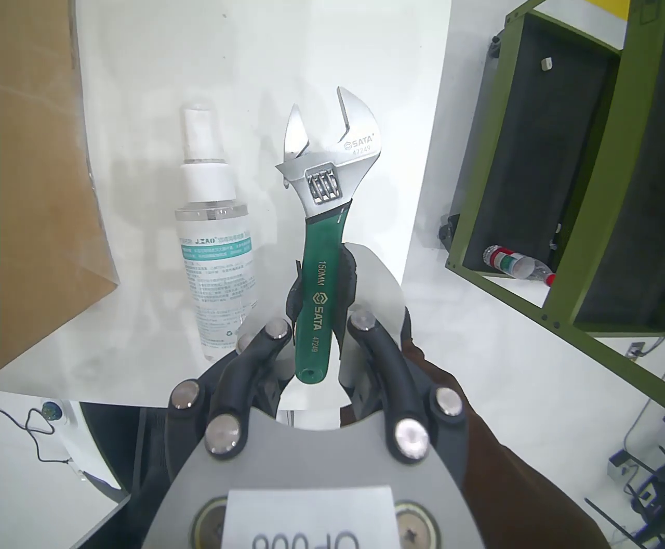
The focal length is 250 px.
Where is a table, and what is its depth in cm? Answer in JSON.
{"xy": [388, 53], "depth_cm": 13.7}
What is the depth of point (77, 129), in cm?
13.3
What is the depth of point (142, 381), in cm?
20.0
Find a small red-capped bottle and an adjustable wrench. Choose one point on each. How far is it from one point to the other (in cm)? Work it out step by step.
Small red-capped bottle: pixel (515, 262), depth ~ 63.4 cm
Adjustable wrench: pixel (325, 171), depth ~ 10.6 cm
Difference across the image ~ 50.5 cm
Depth difference = 63.4 - 10.6 = 52.8 cm
Distance = sqrt(difference across the image**2 + depth difference**2) = sqrt(50.5**2 + 52.8**2) = 73.1 cm
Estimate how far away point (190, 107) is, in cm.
14.0
